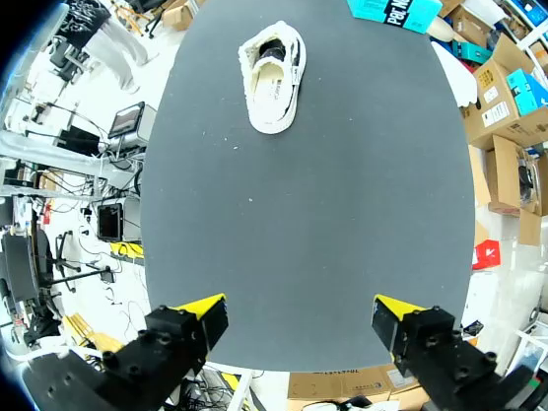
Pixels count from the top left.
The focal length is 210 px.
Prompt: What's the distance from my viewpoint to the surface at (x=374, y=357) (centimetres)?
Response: 28 cm

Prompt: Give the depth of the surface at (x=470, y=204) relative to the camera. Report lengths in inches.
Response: 11 in

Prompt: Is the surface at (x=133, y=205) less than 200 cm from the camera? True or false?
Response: true

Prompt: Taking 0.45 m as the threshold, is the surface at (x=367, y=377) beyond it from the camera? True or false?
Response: true

